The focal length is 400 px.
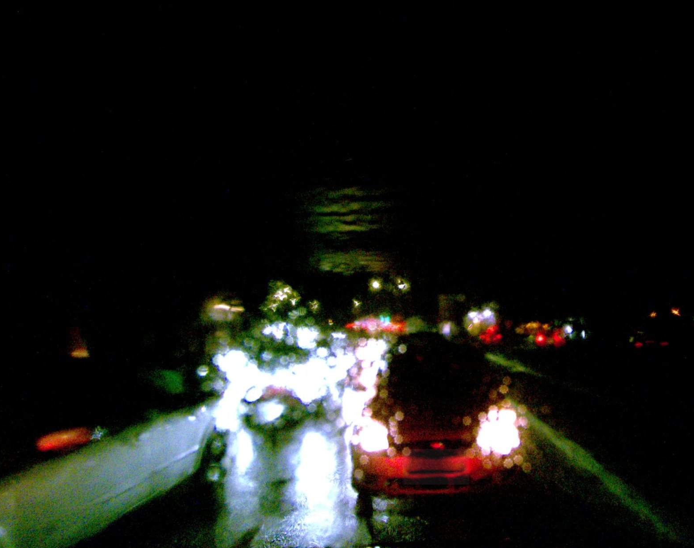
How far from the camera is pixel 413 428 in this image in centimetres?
354

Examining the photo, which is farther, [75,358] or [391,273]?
[391,273]

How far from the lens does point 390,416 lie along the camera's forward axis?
12.6 feet

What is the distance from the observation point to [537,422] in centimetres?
596

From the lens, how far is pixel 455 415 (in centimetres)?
381

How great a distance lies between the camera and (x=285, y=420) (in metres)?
8.28

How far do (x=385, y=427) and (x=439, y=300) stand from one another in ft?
125

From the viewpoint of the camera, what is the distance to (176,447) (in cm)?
392

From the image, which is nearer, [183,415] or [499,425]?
[499,425]

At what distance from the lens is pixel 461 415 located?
3.80 m

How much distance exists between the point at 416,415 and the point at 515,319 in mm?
71498

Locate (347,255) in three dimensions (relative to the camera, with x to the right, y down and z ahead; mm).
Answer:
(104, -812, 18189)

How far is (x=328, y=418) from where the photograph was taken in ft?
27.1

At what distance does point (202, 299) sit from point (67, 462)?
2147 centimetres

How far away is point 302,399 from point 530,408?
461cm

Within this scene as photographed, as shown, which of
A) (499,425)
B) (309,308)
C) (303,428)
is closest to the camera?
(499,425)

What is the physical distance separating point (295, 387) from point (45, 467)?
5.93 metres

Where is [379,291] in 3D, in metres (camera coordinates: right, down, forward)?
(6.40, 3.21, 80.75)

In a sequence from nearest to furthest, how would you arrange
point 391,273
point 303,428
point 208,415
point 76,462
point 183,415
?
point 76,462 < point 183,415 < point 208,415 < point 303,428 < point 391,273

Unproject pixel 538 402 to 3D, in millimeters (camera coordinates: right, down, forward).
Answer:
(3935, 2633, 7585)

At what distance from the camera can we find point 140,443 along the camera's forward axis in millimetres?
3508

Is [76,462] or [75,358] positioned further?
[75,358]

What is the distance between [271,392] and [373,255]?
10.4 meters
